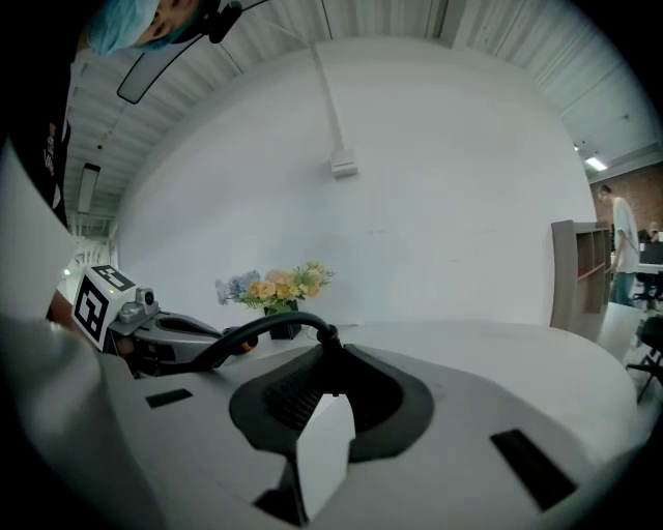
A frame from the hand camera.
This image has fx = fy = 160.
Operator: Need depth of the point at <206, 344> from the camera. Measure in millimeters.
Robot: 138 mm from the camera.
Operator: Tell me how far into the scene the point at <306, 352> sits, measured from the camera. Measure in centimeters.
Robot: The depth is 9.7 cm.
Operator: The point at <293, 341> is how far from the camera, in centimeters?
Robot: Its depth is about 48.8 cm.
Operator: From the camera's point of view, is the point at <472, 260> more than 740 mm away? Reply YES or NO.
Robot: NO
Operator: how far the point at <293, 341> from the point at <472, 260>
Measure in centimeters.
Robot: 69.8 cm
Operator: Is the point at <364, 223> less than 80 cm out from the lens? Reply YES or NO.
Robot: YES
